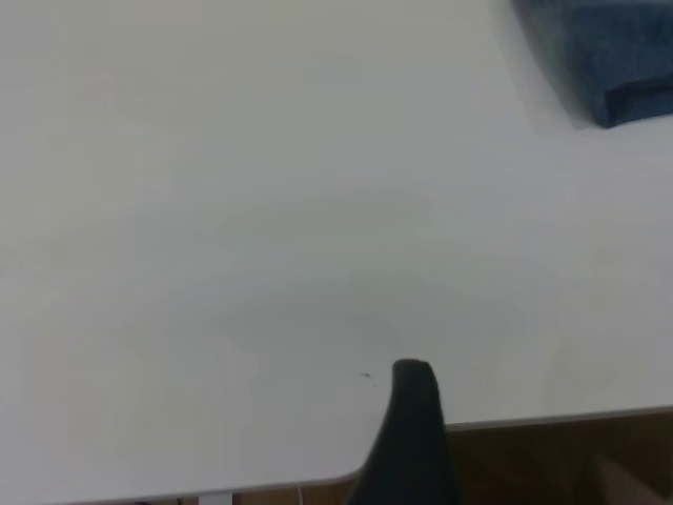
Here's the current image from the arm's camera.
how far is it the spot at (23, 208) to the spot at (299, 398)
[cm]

25.9 cm

